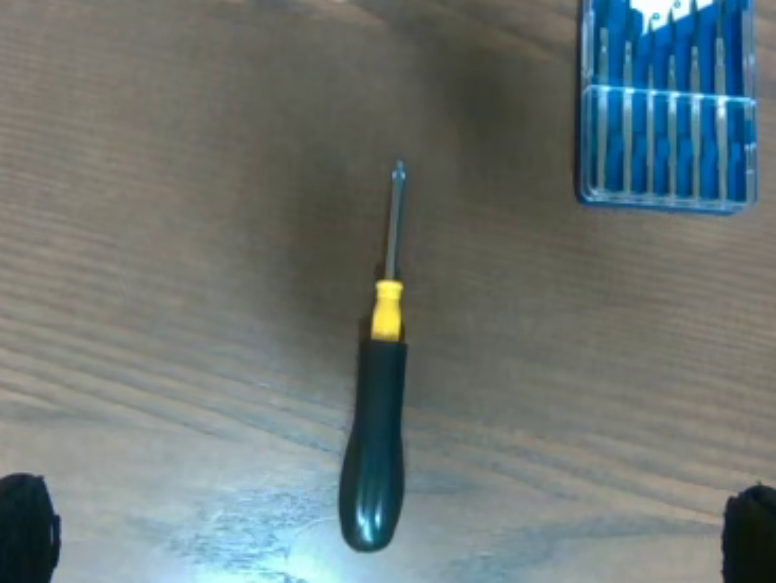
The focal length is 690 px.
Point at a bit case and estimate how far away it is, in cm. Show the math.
Location: (668, 18)
Edge pixels: (582, 56), (754, 60)
Apparent size = √((754 - 582)² + (60 - 56)²) = 172 px
True size ≈ 7.3 cm
Distance = focal length × true size / apparent size = 690 × 7.3 / 172 = 29.3 cm
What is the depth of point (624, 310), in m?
0.280
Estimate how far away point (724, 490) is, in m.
0.269
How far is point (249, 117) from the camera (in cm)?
28.9
